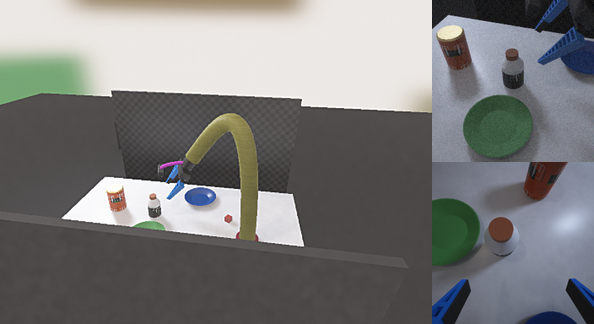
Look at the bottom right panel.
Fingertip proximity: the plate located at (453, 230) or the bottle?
bottle
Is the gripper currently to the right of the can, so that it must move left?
no
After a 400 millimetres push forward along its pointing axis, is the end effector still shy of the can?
no
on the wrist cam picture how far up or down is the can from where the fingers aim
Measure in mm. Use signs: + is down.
-129
